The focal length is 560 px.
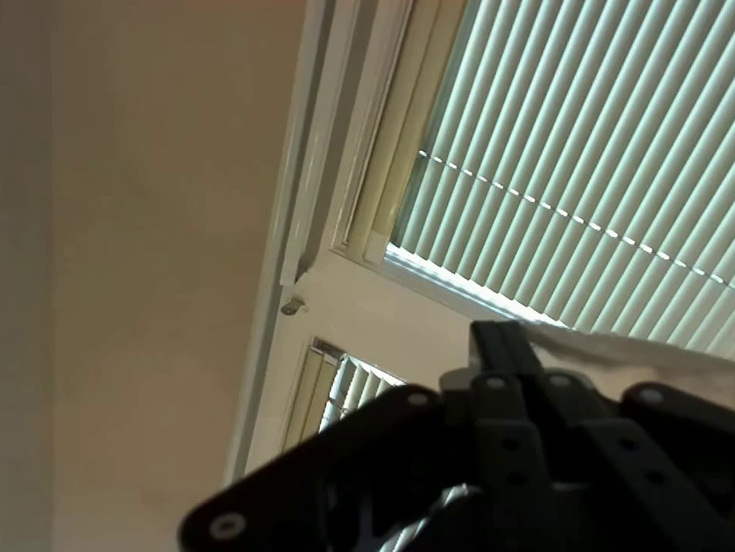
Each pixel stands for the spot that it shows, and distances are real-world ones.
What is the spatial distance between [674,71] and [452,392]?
1.733 ft

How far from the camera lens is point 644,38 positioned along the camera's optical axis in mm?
521

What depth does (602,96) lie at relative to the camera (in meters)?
0.56

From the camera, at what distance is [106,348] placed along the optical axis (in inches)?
34.82

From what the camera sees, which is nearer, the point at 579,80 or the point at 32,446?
the point at 579,80

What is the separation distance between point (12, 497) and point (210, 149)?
725 millimetres

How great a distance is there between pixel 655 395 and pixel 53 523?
1.30m

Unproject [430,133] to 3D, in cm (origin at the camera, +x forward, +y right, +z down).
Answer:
(64.0, 7.3, -16.3)

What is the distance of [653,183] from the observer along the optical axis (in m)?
0.57

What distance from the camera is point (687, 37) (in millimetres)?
507

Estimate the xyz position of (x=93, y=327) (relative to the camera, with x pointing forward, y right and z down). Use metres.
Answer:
(0.875, -0.414, 0.079)

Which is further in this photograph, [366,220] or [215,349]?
[215,349]

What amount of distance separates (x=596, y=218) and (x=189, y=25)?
49.8cm

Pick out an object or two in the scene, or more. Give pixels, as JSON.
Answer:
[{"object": "pale towel", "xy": [732, 395]}]

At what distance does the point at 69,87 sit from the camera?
71.3 cm

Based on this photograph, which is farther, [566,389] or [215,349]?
[215,349]

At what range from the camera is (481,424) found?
0.332ft

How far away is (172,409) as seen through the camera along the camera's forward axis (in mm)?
900
